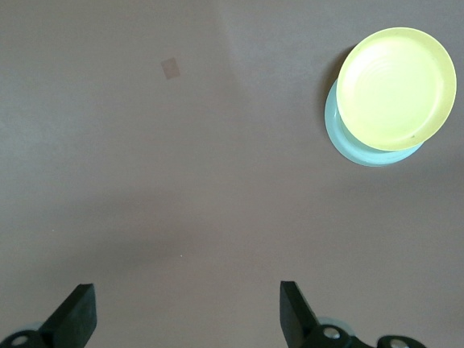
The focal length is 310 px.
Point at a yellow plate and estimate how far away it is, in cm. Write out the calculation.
Location: (396, 88)
Opposite edges: (396, 27), (396, 150)
Apparent size = 150 - 27 = 123 px
True size ≈ 17.4 cm
Depth = focal length * true size / apparent size = 310 * 17.4 / 123 = 43.9 cm
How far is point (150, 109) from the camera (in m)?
0.51
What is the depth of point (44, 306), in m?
0.56
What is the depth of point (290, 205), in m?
0.53
